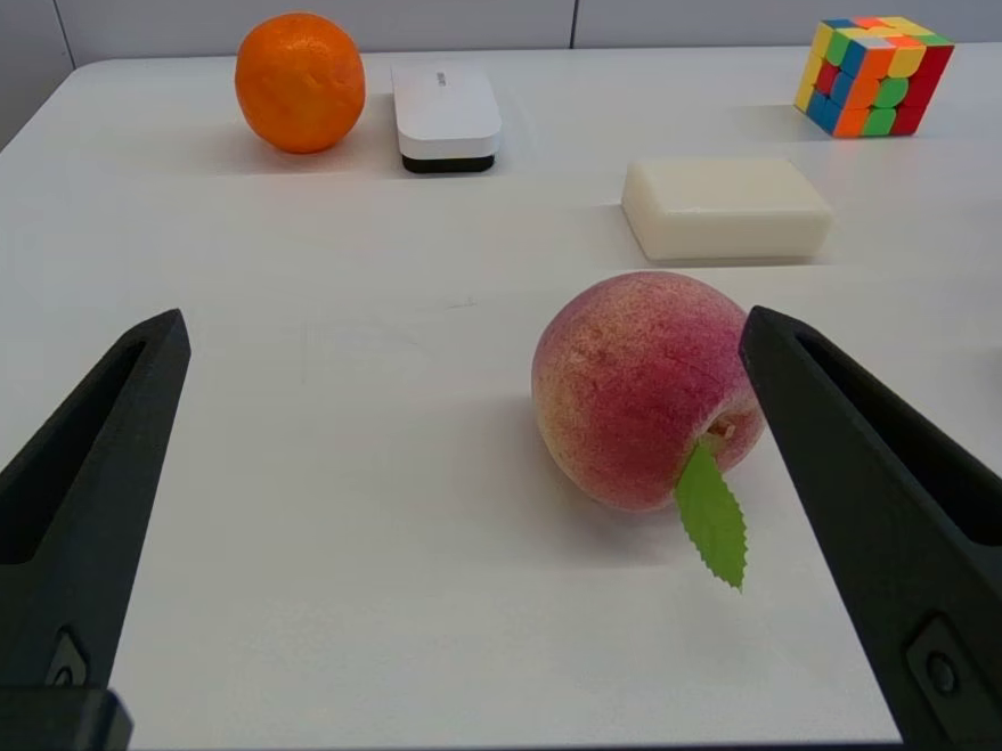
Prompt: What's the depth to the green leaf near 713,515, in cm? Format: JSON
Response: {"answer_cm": 19.6}

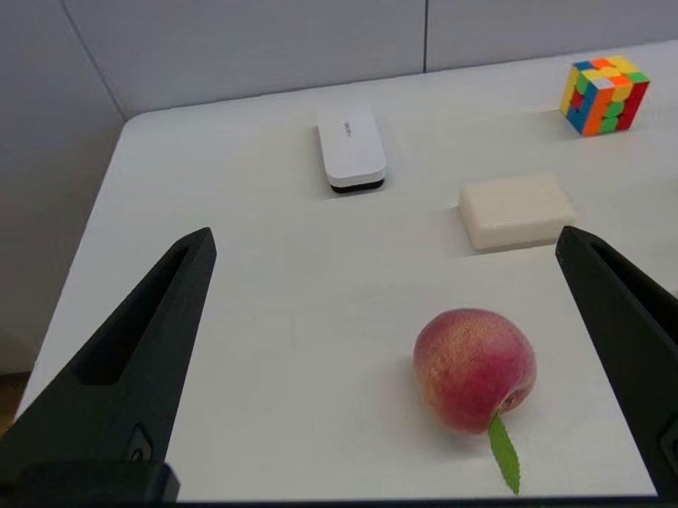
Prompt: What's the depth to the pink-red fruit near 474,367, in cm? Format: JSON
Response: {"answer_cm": 25.5}

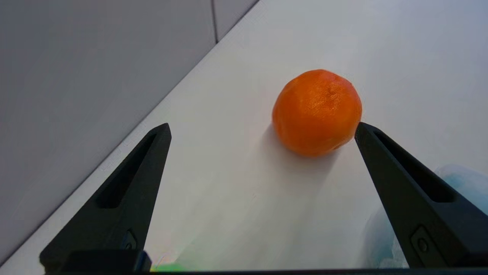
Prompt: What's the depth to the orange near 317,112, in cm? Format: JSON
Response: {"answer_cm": 19.1}

